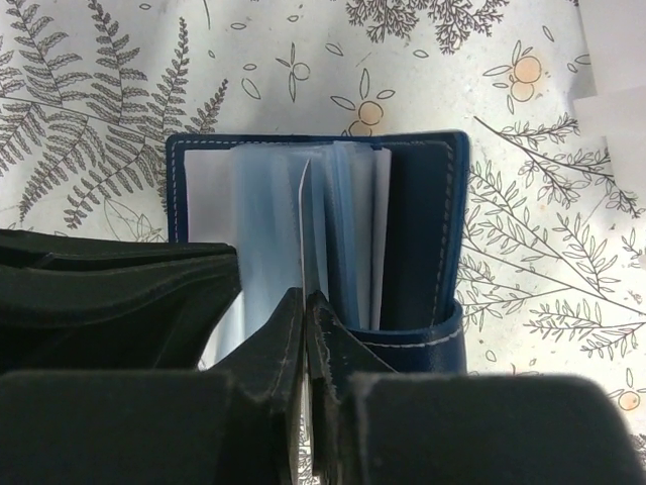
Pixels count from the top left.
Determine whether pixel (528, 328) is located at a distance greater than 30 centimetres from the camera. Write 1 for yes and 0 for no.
0
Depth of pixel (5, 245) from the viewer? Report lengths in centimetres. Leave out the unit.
9.7
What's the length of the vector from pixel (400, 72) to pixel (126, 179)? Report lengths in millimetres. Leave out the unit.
119
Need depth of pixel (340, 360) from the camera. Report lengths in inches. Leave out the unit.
3.4
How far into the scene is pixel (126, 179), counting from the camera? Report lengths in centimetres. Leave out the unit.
18.1
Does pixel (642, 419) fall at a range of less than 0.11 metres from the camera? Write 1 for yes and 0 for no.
0
